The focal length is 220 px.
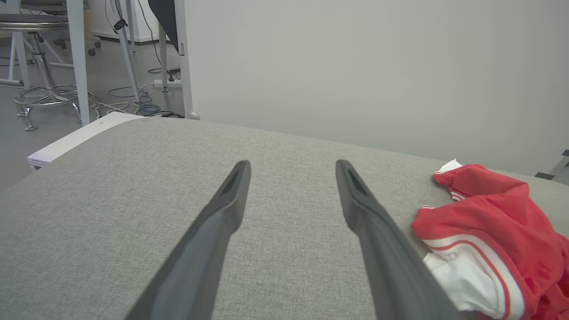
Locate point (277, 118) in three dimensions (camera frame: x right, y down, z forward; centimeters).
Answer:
(-2.0, -10.9, 69.2)

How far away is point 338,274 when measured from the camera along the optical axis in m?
0.21

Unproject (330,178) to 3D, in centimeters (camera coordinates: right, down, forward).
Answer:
(7.1, 4.0, 32.5)

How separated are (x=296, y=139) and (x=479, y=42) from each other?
0.51 meters

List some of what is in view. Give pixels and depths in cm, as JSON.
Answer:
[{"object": "stool", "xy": [45, 71], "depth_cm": 93.6}]

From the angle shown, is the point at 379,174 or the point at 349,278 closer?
the point at 349,278

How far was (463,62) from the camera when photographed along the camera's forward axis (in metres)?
0.52

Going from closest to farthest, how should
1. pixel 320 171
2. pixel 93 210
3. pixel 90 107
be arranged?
pixel 93 210 → pixel 320 171 → pixel 90 107

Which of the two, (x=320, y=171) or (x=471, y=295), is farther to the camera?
(x=320, y=171)

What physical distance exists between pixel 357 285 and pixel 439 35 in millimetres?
588

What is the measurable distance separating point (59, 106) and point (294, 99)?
132.1 cm

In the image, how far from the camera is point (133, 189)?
26.4 centimetres

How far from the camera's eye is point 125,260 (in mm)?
191

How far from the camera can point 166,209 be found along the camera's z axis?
0.797ft

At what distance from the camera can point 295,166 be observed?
13.45 inches

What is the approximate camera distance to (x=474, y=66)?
520 millimetres

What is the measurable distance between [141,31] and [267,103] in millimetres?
2779

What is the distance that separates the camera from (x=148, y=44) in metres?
2.61
